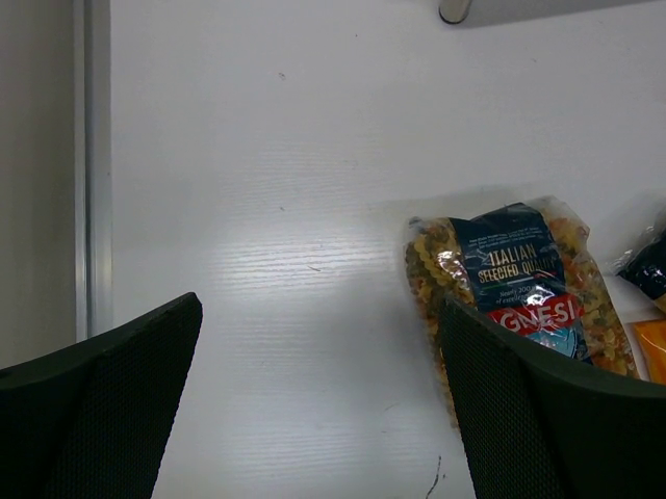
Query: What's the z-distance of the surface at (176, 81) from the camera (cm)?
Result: 35.9 centimetres
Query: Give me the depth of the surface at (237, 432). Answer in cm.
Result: 33.6 centimetres
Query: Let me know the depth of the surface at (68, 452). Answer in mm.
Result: 75 millimetres
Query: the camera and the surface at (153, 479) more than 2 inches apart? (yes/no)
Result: yes
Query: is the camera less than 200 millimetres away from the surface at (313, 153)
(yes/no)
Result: no
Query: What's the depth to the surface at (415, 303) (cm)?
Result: 30.5 centimetres
